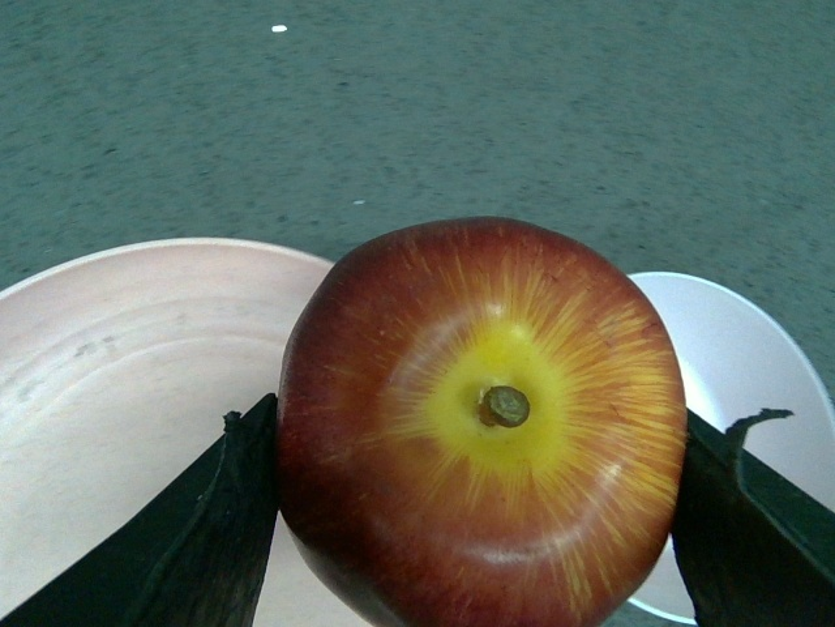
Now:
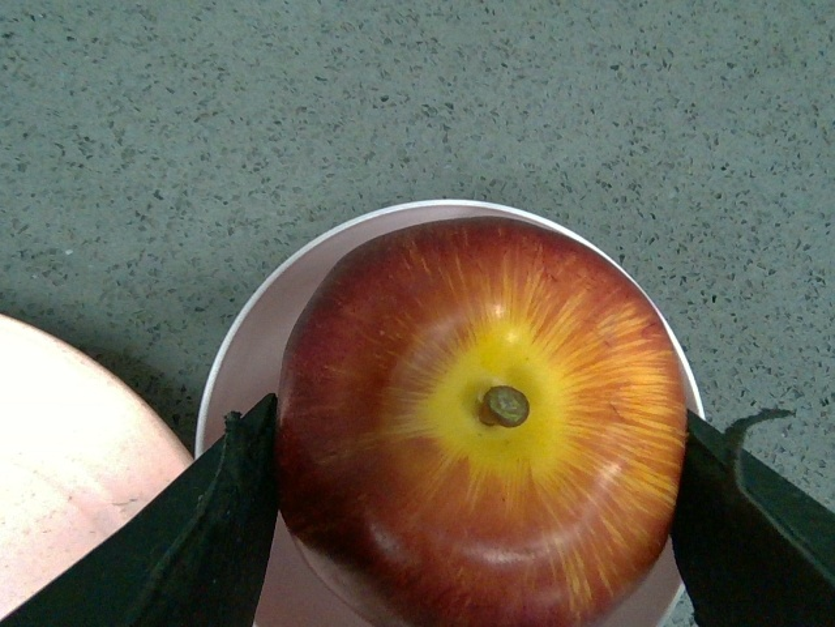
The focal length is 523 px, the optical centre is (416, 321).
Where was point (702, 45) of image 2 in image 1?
[826, 199]
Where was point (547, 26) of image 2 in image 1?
[717, 163]
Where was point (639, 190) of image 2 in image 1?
[773, 295]
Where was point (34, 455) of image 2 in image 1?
hidden
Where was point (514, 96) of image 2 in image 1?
[691, 208]
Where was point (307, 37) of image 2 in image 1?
[550, 133]
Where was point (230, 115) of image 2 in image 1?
[494, 178]
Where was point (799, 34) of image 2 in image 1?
out of view
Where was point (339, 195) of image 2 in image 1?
hidden
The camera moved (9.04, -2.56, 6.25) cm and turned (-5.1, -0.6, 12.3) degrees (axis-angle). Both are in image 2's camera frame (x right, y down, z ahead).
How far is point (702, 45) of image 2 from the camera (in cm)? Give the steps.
Same point in image 1: (826, 199)
Lens distortion: small
With the camera's turn undone = (826, 199) rotated by (5.1, 0.6, -12.3) degrees = (807, 58)
Parallax in x = 807 - 702 = 105 px
Pixels from centre = 807 - 416 = 391 px
Depth = (focal length × move right - pixels from centre × move ahead) / parallax = (523 × 9.04 - 391 × 6.25) / 105 = (4727.92 - 2443.75) / 105 = 2284.17 / 105 = 21.8 cm
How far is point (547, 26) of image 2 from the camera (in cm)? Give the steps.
Same point in image 1: (717, 163)
Lens distortion: small
With the camera's turn undone = (717, 163) rotated by (5.1, 0.6, -12.3) degrees = (688, 45)
Parallax in x = 688 - 547 = 141 px
Pixels from centre = 688 - 416 = 272 px
Depth = (focal length × move right - pixels from centre × move ahead) / parallax = (523 × 9.04 - 272 × 6.25) / 141 = (4727.92 - 1700) / 141 = 3027.92 / 141 = 21.5 cm
